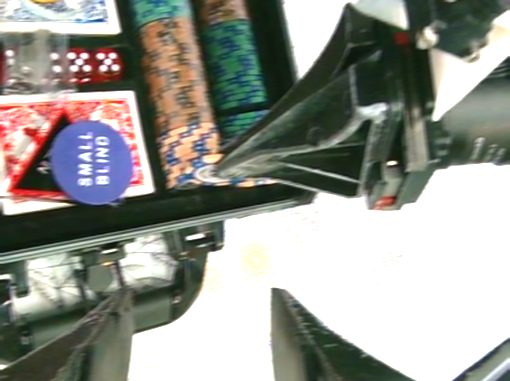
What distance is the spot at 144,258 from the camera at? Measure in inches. 13.0 inches
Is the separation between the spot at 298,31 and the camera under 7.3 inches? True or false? false
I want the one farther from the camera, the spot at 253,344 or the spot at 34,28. the spot at 253,344
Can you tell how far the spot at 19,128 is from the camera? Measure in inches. 10.7 inches
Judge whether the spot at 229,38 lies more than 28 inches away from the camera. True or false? false
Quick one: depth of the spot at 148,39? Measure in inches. 12.6 inches
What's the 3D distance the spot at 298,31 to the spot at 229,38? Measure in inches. 4.8 inches
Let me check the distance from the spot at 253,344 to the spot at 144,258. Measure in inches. 4.2 inches
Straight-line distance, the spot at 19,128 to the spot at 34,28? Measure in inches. 2.3 inches
